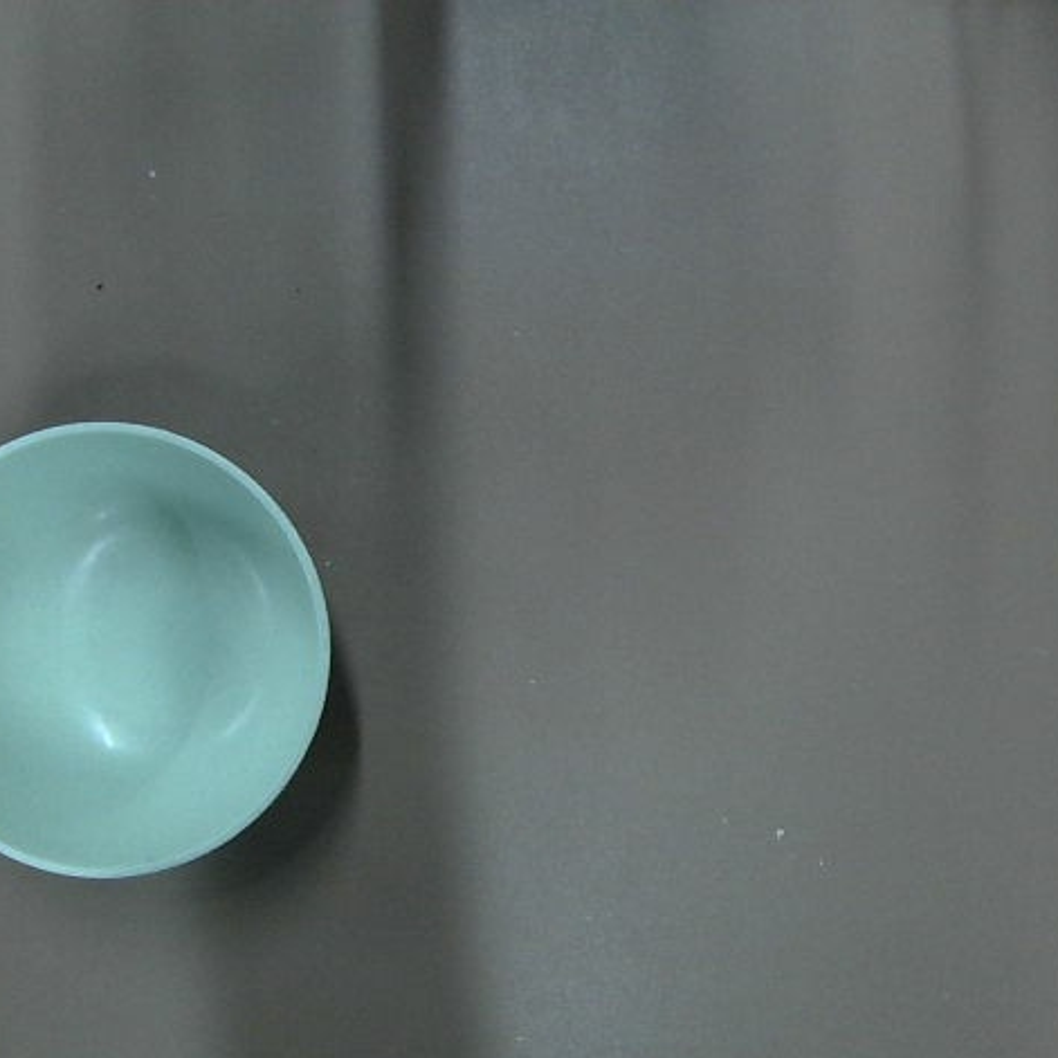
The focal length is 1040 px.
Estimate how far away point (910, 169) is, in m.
0.361
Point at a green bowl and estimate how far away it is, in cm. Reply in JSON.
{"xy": [104, 648], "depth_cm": 36.2}
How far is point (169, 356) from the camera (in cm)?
36.4
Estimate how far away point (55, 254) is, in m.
0.364
